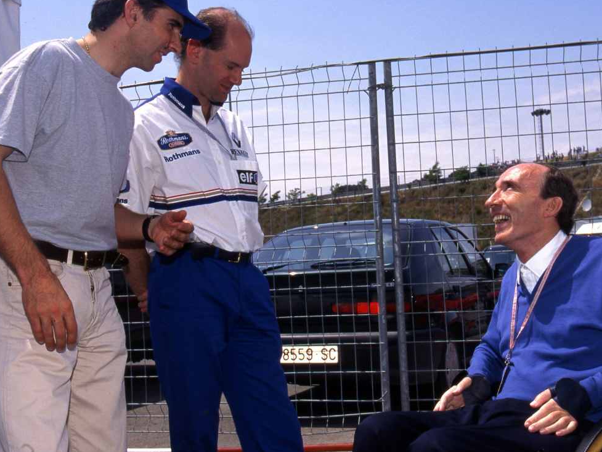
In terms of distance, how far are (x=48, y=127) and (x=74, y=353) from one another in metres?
0.68

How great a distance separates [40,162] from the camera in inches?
94.5

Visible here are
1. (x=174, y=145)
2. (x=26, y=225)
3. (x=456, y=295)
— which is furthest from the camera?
(x=456, y=295)

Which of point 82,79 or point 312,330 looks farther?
point 312,330

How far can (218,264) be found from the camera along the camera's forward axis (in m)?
2.89

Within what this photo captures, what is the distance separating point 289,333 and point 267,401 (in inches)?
93.5

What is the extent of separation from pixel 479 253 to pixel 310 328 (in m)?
1.30

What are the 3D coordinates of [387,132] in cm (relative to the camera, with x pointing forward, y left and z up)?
(468, -51, 55)

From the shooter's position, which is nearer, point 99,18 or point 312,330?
point 99,18

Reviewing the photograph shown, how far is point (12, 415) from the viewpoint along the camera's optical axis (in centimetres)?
227

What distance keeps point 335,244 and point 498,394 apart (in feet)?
7.10

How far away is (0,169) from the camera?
2220 millimetres

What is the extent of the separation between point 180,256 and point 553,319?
133cm

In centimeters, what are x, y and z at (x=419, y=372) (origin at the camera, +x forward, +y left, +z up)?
(494, -74, -91)

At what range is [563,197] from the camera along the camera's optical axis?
10.0ft

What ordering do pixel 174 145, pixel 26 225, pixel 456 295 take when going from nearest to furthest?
pixel 26 225 < pixel 174 145 < pixel 456 295

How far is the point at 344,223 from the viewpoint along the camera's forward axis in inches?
191

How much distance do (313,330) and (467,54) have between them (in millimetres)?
2052

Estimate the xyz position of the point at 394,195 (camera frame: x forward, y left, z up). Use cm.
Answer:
(469, -55, 18)

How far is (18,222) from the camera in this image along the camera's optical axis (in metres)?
2.21

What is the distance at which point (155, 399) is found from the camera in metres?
6.93

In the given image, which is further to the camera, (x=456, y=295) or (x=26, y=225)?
(x=456, y=295)

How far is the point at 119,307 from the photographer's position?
253 inches
